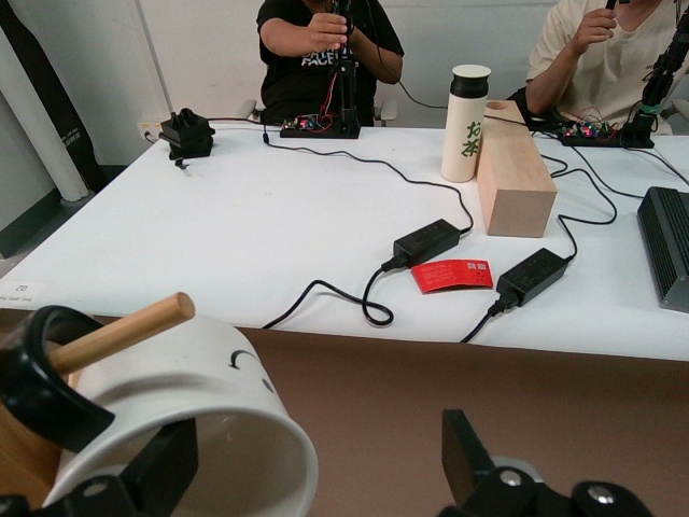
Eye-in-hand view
Tell me how far into the scene the wooden peg located at (118, 332) sits, measured from the camera. Answer in cm. Roughly is fine.
Answer: 14cm
to point at the wooden peg located at (118, 332) how must the gripper move in left right and up down
Answer in cm. Roughly is fine.
Answer: 6cm to the left; 4cm up
